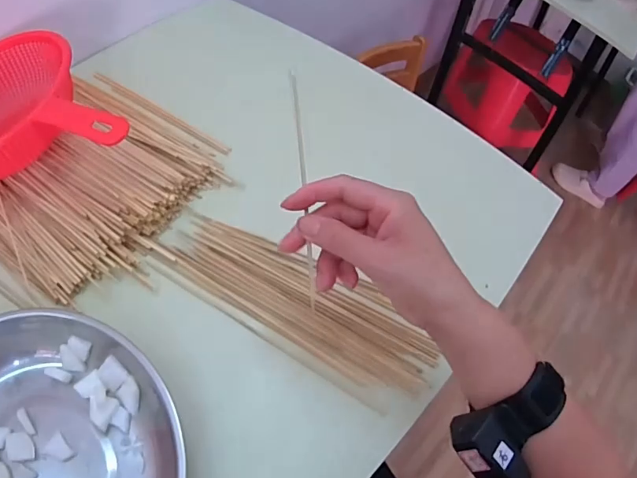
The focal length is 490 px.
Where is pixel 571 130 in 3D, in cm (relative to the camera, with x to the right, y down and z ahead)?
(113.6, -51.7, 192.9)

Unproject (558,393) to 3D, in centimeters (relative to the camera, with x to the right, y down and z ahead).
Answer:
(17.0, 10.0, 29.6)

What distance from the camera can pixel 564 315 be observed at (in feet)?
4.47

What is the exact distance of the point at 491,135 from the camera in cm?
143.0

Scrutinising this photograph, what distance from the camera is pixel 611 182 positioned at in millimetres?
1593

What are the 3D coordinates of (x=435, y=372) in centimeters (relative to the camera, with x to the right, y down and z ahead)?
(10.1, 11.1, 39.5)

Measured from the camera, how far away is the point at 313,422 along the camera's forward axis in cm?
35.3

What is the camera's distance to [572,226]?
1.62m

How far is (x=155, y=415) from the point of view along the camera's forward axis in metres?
0.32

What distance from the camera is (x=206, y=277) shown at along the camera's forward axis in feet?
1.35

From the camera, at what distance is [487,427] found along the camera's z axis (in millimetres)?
274

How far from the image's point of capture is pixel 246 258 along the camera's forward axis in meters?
0.43
